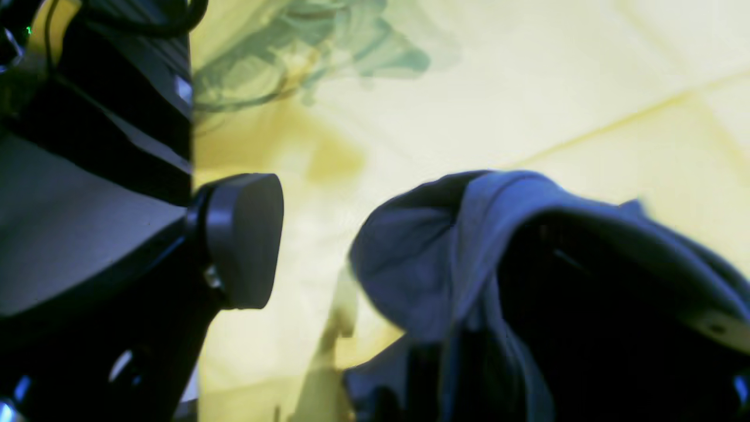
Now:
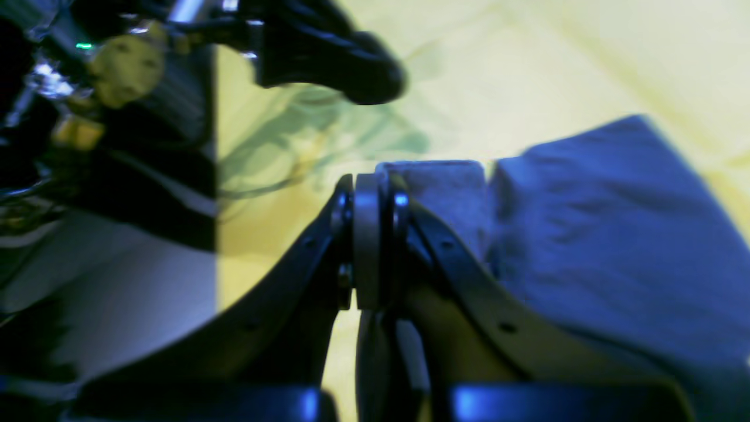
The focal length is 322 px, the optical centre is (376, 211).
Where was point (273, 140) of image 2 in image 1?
[258, 53]
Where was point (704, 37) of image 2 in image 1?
out of view
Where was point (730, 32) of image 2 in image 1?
out of view
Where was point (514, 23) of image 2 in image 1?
out of view
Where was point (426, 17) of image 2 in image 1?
out of view
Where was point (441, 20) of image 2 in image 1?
out of view
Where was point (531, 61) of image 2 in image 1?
out of view
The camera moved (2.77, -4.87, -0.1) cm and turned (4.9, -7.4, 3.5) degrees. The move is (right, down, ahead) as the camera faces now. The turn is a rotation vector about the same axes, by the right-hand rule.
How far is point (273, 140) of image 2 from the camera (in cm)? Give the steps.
Match in image 1: (258, 53)
Lens distortion: small
Corrected for the turn = (258, 53) rotated by (-4.9, 7.4, -3.5) degrees = (299, 97)
Shift in y = 97 - 140 = -43 px
Pixels from centre = 97 - 211 = -114 px
Depth = (focal length × move down - pixels from centre × move ahead) / shift = (322 × (-4.87) - (-114) × (-0.1)) / (-43) = (-1568.14 - 11.4) / (-43) = -1579.54 / (-43) = 36.7 cm
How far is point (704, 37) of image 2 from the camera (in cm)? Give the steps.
Match in image 1: out of view, so can't triangulate
Depth by eye ≈ 21.5 cm
